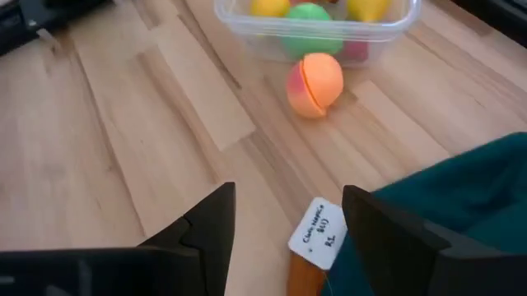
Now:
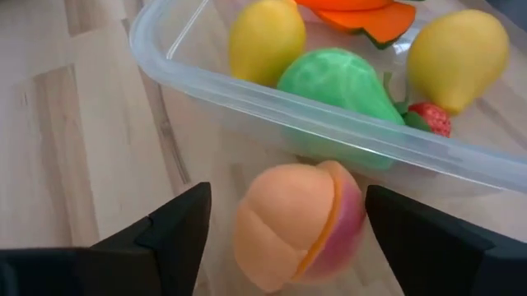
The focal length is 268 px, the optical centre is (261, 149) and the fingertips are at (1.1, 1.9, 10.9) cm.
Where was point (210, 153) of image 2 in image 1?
[250, 74]
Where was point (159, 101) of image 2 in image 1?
[214, 55]
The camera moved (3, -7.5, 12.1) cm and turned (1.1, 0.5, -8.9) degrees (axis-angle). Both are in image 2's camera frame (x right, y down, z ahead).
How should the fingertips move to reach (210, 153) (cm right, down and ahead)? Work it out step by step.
In image 1: (250, 74)
Lens distortion: small
Without the rotation = (250, 74) rotated by (-1.1, -0.5, 8.9) degrees = (259, 79)
Disparity in y = 79 - 153 = -74 px
Pixels from centre = 79 - 149 = -70 px
Depth = (focal length × move down - pixels from centre × move ahead) / disparity = (268 × (-7.5) - (-70) × 12.1) / (-74) = (-2010 - (-847)) / (-74) = -1163 / (-74) = 15.7 cm
Right of the camera = (x - centre x) × depth / focal length = (210 - 261) × 15.7 / 268 = -3.0 cm
Down from the camera = (y - centre y) × depth / focal length = (153 - 149) × 15.7 / 268 = 0.2 cm
From the fingertips = (right, down, depth) - fingertips = (-3.0, 0.2, 15.7) - (1.1, 1.9, 10.9) = (-4.1, -1.7, 4.8) cm
If I closed now, would that point be between the fingertips? no
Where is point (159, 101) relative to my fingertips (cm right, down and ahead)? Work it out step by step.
In image 1: (214, 55)
Lens distortion: small
Without the rotation = (214, 55) rotated by (-1.1, -0.5, 8.9) degrees = (227, 54)
Disparity in x = 227 - 159 = 68 px
Pixels from centre = 227 - 261 = -34 px
Depth = (focal length × move right - pixels from centre × move ahead) / disparity = (268 × 3 - (-34) × 12.1) / 68 = (804 - (-411.4)) / 68 = 1215.4 / 68 = 17.9 cm
Right of the camera = (x - centre x) × depth / focal length = (159 - 261) × 17.9 / 268 = -6.8 cm
Down from the camera = (y - centre y) × depth / focal length = (101 - 149) × 17.9 / 268 = -3.2 cm
From the fingertips = (right, down, depth) - fingertips = (-6.8, -3.2, 17.9) - (1.1, 1.9, 10.9) = (-7.9, -5.1, 7.0) cm
If I closed now, would that point be between the fingertips? no
